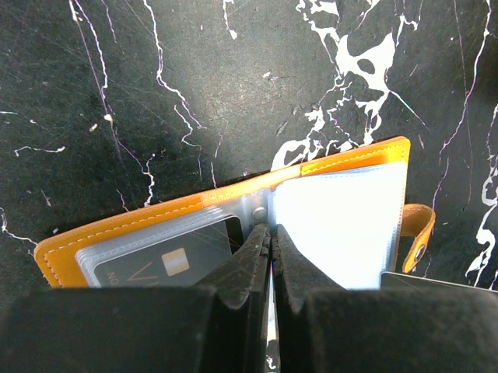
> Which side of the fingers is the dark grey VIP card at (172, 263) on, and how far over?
left: 39mm
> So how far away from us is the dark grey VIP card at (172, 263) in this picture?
around 136mm
